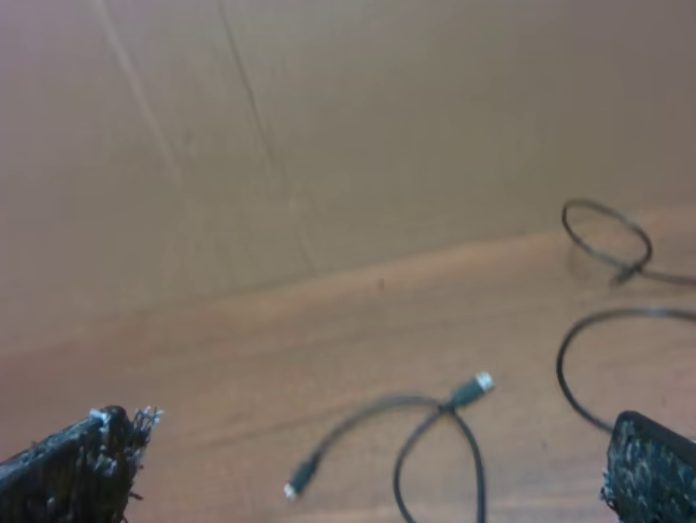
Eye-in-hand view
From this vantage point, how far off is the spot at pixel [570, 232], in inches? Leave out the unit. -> 23.4
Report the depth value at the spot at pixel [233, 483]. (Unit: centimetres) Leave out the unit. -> 41.2
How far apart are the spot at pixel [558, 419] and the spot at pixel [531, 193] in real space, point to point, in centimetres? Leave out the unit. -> 32.5
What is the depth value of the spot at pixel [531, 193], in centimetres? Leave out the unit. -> 60.2
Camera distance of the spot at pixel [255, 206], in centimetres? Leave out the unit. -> 65.9
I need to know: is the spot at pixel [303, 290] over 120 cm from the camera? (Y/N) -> N.
